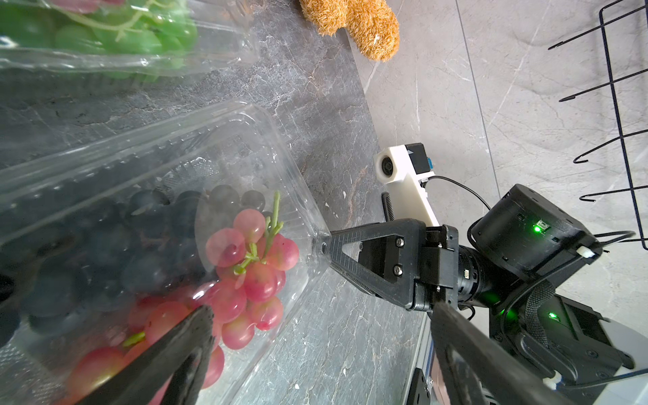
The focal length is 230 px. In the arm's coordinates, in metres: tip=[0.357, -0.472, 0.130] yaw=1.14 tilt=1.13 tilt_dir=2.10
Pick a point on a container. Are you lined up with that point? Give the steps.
Container: at (75, 226)
Going straight down, the gripper lands at: (241, 312)
Error right in the image: about -0.076 m
Error up in the image: about 0.041 m
Image right, in the arm's axes = (cos(yaw), sin(yaw)) = (cos(1.14), sin(1.14)) = (0.418, 0.909)
Image up, in the arm's axes = (-sin(yaw), cos(yaw)) = (-0.909, 0.418)
Move = error right * image right + error up * image up = -0.076 * (0.418, 0.909) + 0.041 * (-0.909, 0.418) = (-0.069, -0.052) m
New position = tip + move = (0.357, -0.472) + (-0.069, -0.052) = (0.288, -0.524) m
Length of the move = sqrt((-0.069)^2 + (-0.052)^2) = 0.086 m
Lined up (within 0.02 m)? 0.086 >= 0.02, so no
